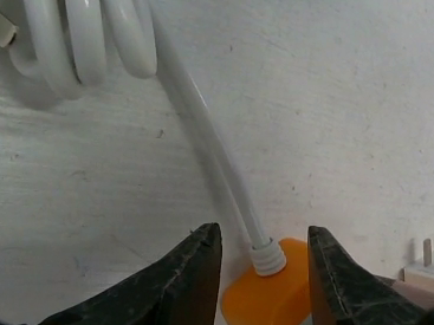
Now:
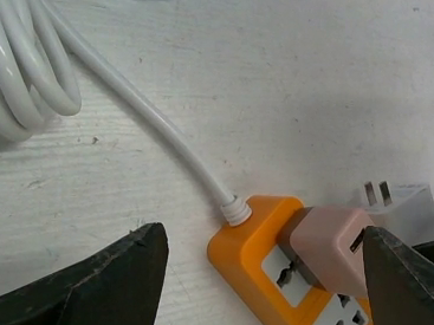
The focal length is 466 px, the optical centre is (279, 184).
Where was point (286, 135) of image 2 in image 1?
[358, 170]
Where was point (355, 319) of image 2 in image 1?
out of view
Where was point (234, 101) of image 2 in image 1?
[316, 119]
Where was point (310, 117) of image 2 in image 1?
[385, 155]
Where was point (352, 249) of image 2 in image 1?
out of view
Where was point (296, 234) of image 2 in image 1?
hidden
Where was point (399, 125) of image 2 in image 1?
out of view
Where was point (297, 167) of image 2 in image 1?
[361, 208]
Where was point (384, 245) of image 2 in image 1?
on the gripper
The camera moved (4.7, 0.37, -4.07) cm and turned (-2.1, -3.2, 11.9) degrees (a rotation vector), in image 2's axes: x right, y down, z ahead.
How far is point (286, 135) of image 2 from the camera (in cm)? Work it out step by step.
In image 1: (358, 170)
Lens distortion: small
Without the rotation = (358, 170) rotated by (2.1, 3.2, -11.9) degrees = (379, 134)
Parallax in x = 379 - 286 = 93 px
Pixels from centre = 379 - 279 = 100 px
Depth = (focal length * move right - pixels from centre * move ahead) / parallax = (466 * 4.7 - 100 * (-4.07)) / 93 = (2190.2 - (-407)) / 93 = 2597.2 / 93 = 27.9 cm
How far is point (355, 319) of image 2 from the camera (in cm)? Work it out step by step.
In image 1: out of view, so can't triangulate
Depth by eye ~ 27.5 cm
